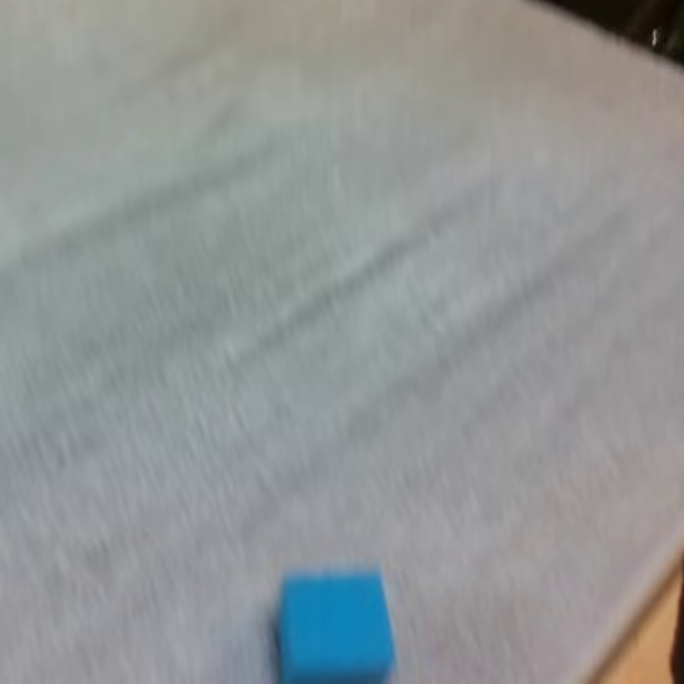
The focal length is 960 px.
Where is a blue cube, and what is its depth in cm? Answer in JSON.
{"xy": [335, 635], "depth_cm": 37.6}
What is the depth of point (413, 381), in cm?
50.4
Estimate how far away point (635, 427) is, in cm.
49.2
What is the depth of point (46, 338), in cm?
51.0
